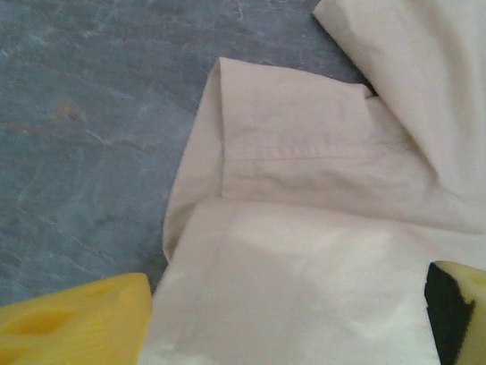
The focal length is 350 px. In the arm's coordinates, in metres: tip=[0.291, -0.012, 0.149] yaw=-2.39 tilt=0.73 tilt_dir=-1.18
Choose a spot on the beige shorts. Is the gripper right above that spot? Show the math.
Beige shorts: at (295, 168)
Going straight down, the gripper lands at: (228, 254)
Gap right in the image ≈ 0.049 m
Gap up in the image ≈ 0.055 m
Image right, in the arm's axes = (cos(yaw), sin(yaw)) = (cos(-2.39), sin(-2.39)) = (-0.731, -0.683)
Image up, in the arm's axes = (-sin(yaw), cos(yaw)) = (0.683, -0.731)
Move = gap right * image right + gap up * image up = 0.049 * (-0.731, -0.683) + 0.055 * (0.683, -0.731) = (0.002, -0.074) m
Goal = tip + move = (0.291, -0.012) + (0.002, -0.074) = (0.293, -0.086) m
Distance to move = sqrt(0.002^2 + (-0.074)^2) = 0.074 m
Lined up (within 0.02 m)? 0.074 >= 0.02, so no
